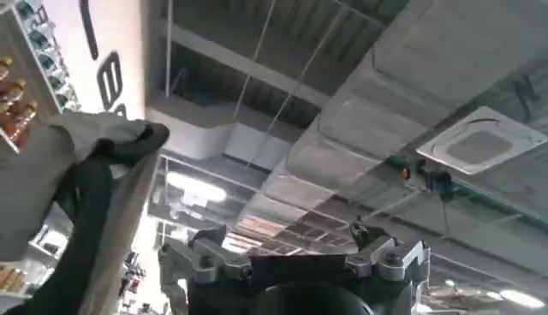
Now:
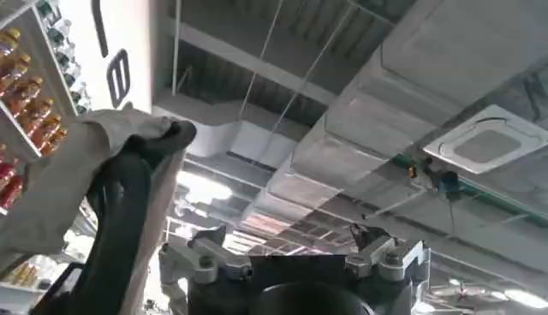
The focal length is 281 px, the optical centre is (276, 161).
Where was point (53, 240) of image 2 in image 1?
moved
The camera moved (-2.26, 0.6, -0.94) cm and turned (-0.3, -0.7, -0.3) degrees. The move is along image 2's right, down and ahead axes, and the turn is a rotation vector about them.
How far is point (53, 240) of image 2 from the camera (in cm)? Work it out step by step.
Same point in image 1: it moved, so can't triangulate
Depth by eye ≈ 43.4 cm
